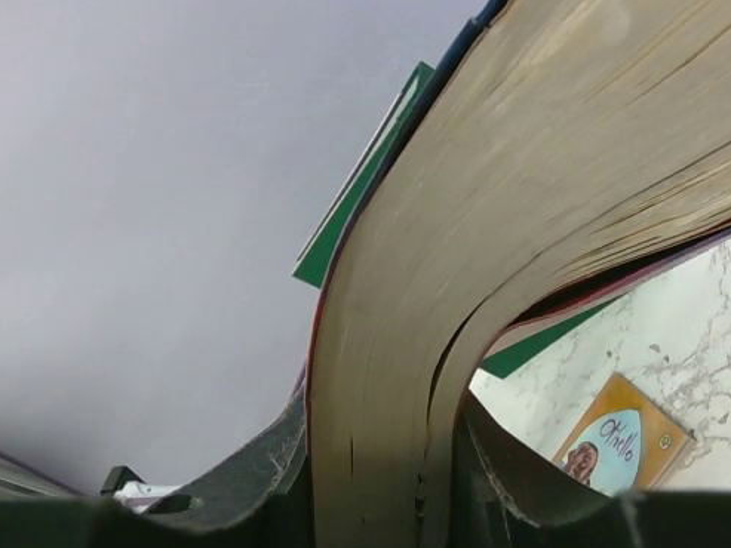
depth of pixel <288, 117>
In inches, please. Answer in JSON.
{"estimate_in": 32.7}

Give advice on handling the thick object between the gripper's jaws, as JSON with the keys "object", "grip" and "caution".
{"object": "thick book", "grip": "hold firmly across both covers", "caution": "avoid bending the pages or letting the covers fall open"}

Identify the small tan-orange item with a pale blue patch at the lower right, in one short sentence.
It appears to be a small book titled Othello.

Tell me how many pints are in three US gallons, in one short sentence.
There are 24 US pints in three US gallons.

How far away from the viewer does the small tan-orange book seen at <623, 449> sit in inches? Answer in JSON.
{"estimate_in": 20.3}

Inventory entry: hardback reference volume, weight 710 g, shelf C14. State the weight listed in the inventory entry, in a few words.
710 g

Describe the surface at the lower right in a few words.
White, marble-patterned surface with grey veins

Say the depth of pixel <249, 171>. In inches, please. Answer in JSON.
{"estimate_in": 33.1}

Verify: pixel <619, 48> has smaller depth from the camera than pixel <389, 122>. Answer in JSON.
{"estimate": true}

